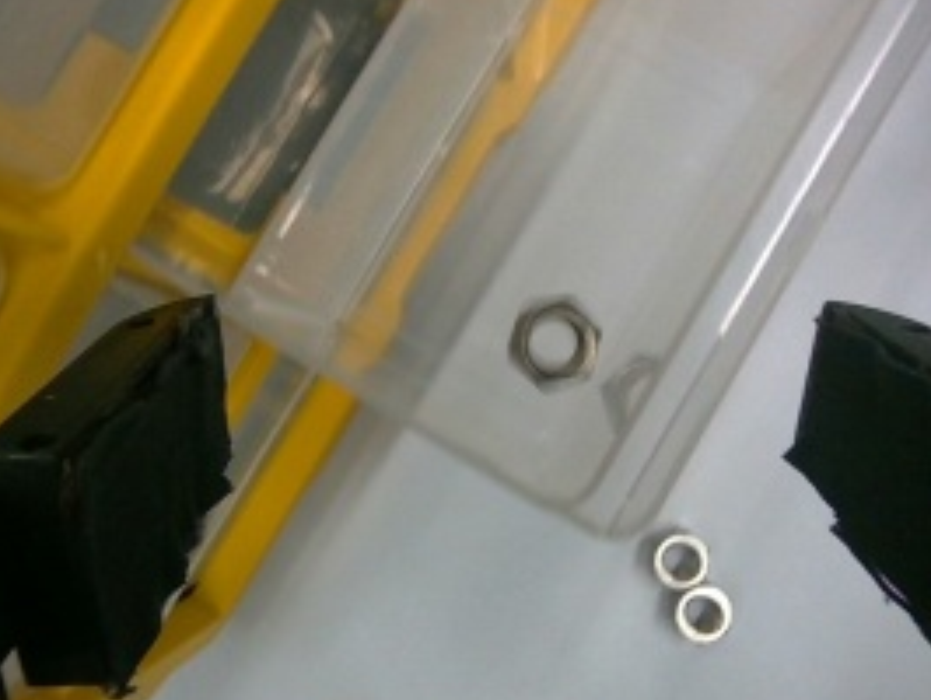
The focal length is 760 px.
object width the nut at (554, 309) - 0.04 m
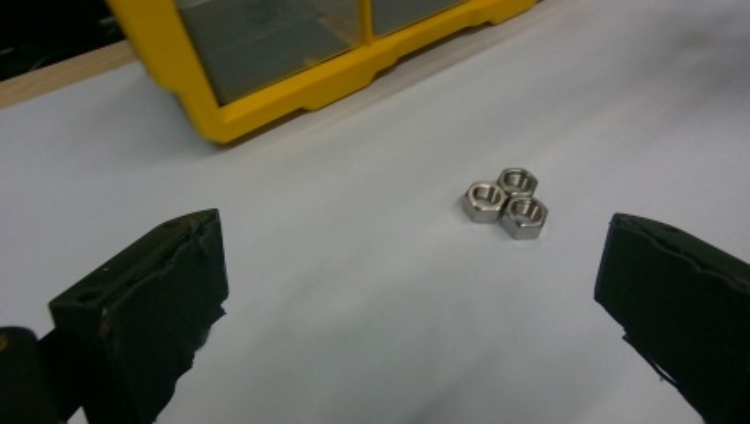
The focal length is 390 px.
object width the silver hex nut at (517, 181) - 0.02 m
